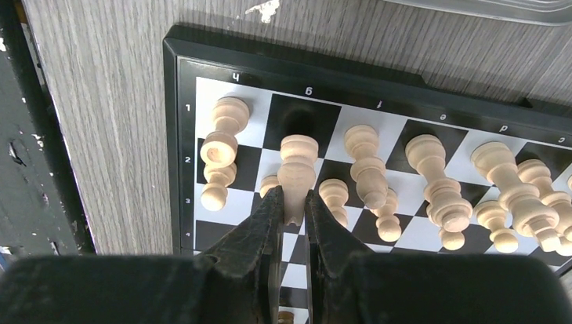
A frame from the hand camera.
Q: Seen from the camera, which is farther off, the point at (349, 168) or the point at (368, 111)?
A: the point at (349, 168)
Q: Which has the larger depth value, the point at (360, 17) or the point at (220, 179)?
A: the point at (220, 179)
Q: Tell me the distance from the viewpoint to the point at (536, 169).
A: about 16.2 cm
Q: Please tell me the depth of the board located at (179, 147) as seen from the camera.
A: about 17.1 cm
